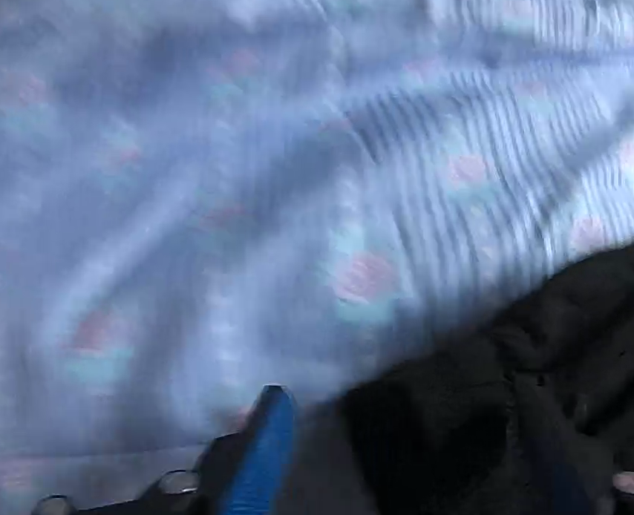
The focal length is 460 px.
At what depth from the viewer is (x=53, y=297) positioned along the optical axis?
157 mm

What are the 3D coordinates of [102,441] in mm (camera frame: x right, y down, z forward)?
(-79, 63, 140)

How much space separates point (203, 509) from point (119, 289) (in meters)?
0.11

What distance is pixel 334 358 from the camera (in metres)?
0.15

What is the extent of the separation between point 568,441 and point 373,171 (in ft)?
0.42

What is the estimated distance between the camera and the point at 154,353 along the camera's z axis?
15.1 centimetres

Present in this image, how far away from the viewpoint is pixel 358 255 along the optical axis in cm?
16.5

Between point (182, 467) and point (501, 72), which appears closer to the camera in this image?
point (182, 467)

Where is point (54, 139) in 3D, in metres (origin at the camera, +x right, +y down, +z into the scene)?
(-0.123, -0.054, 0.180)

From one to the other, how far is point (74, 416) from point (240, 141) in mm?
133

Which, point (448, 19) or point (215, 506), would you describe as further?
point (448, 19)

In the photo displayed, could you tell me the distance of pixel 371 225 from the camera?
0.17 meters

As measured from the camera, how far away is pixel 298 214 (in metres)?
0.17

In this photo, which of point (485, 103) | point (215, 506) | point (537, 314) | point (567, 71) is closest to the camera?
point (215, 506)

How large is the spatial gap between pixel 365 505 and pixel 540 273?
4.40 inches

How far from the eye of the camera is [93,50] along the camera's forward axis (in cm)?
17.1

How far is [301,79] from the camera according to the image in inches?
8.25

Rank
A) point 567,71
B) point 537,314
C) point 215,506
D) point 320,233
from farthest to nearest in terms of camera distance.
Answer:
point 567,71, point 320,233, point 537,314, point 215,506

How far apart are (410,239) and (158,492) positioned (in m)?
0.13

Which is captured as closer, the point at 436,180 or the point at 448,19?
the point at 436,180

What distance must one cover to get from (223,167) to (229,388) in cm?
9.3

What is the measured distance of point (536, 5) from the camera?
8.72 inches

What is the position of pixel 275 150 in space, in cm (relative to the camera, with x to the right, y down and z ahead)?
(-1.9, -4.6, 19.5)
